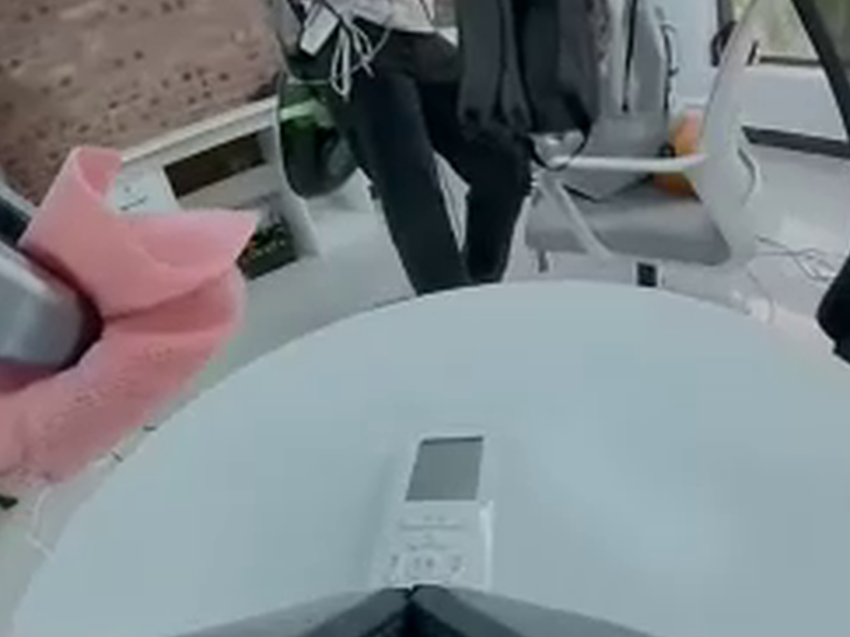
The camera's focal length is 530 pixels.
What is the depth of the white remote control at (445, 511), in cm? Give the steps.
Real span: about 4.4 cm
Opposite edges: (397, 511), (491, 511)
Span in pixels = 491 - 397 = 94 px
Distance = focal length * real span / span in pixels = 530 * 4.4 / 94 = 24.8 cm
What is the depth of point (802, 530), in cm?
18.8
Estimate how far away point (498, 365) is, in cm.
33.5
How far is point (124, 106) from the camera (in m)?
2.290
